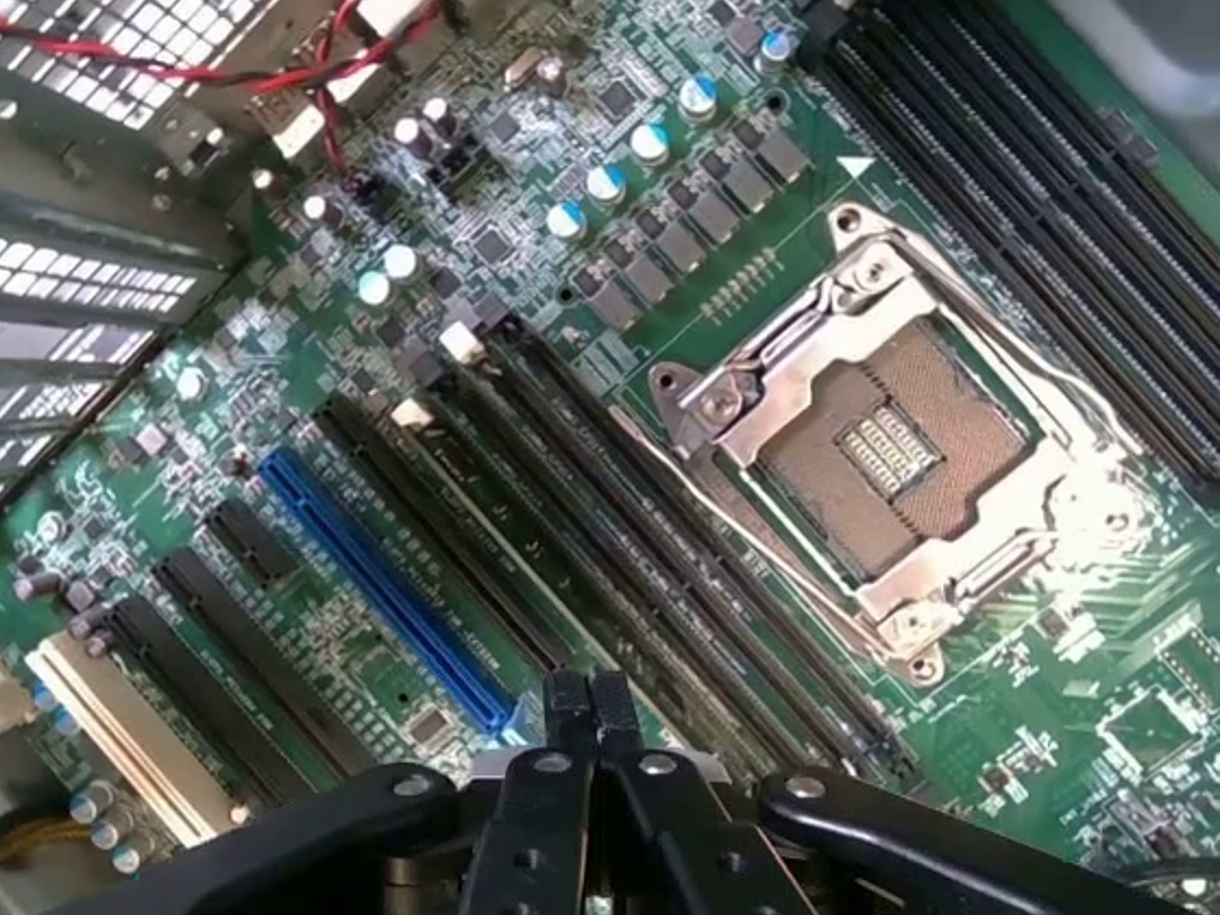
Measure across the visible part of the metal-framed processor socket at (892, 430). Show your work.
Real size ≈ 8.3 cm
Opposite edges: (782, 311), (1025, 573)
Size in pixels = √((1025 - 782)² + (573 - 311)²) = 357 px
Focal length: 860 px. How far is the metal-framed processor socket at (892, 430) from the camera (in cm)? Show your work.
Depth = focal length × real size / size in pixels = 860 × 8.3 / 357 = 20.0 cm
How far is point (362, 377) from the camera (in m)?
0.220
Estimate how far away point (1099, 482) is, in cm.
19.6
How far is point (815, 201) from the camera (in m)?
0.201
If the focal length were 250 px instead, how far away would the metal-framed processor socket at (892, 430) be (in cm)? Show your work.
Depth = focal length × real size / size in pixels = 250 × 8.3 / 357 = 5.8 cm
